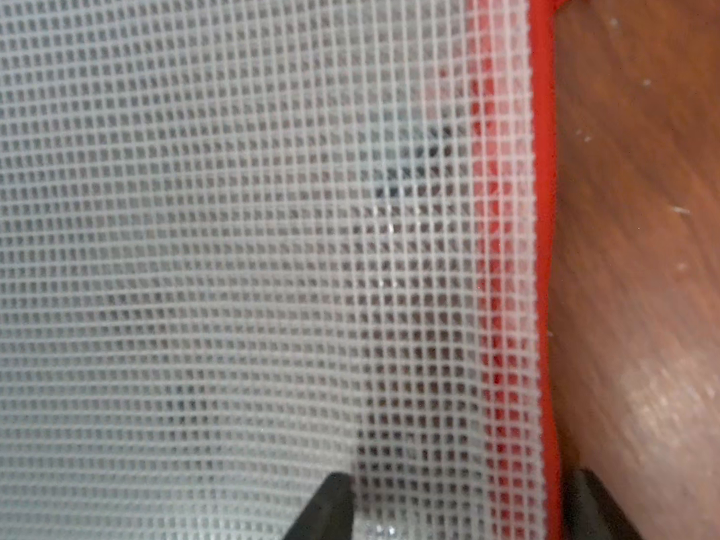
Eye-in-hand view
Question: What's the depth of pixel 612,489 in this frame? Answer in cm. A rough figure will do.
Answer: Roughly 9 centimeters from the viewpoint.

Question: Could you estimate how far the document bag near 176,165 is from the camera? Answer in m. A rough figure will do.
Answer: Close to 0.11 meters.

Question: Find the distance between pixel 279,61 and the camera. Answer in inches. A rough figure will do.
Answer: It's 4 inches away.

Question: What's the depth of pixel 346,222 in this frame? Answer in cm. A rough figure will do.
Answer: 10 centimeters.

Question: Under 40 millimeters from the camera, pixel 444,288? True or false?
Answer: False

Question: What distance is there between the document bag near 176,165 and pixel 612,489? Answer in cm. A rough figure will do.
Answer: They're about 12 centimeters apart.

